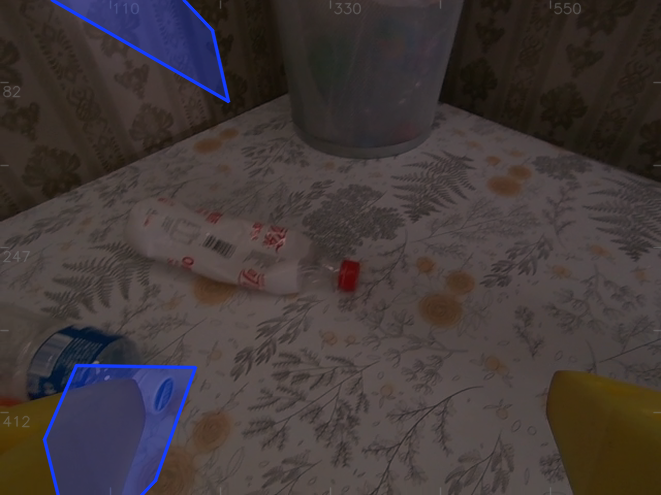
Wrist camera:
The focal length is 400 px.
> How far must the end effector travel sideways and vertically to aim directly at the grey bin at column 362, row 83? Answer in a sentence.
To aim the arm at the grey bin at column 362, row 83, jog it 2.9 cm right and 4.0 cm up.
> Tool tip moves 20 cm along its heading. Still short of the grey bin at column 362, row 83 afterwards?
Yep
